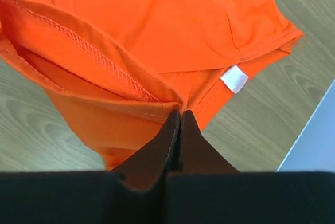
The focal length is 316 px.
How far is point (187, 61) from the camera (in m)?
0.346
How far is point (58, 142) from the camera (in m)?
0.313
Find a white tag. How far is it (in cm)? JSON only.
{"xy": [235, 79], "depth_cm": 37.1}
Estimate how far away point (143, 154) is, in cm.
9.3
